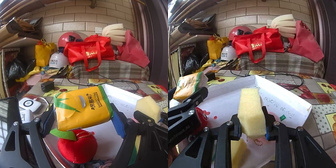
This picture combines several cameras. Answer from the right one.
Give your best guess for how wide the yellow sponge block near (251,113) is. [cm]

2.8

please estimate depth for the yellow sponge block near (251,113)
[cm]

8.1

